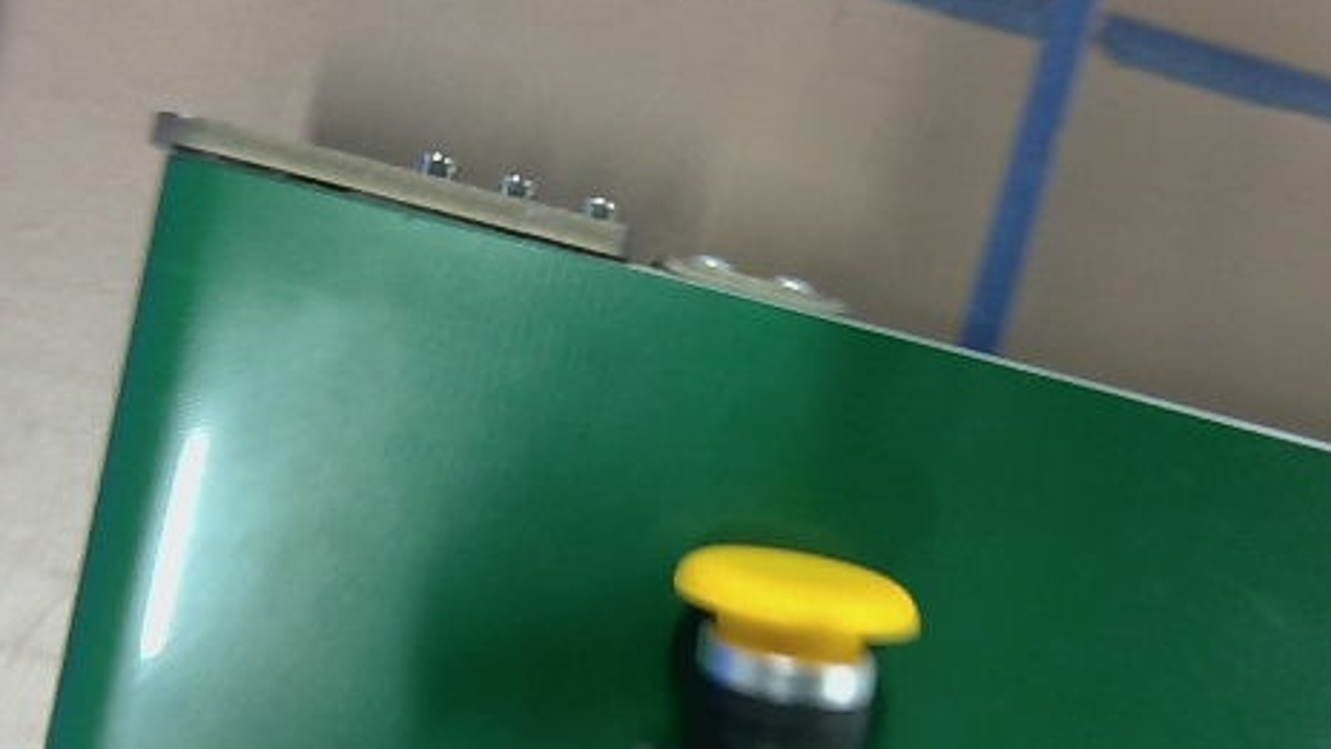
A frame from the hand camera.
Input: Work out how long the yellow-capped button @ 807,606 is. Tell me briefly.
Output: It's 0.043 meters long.
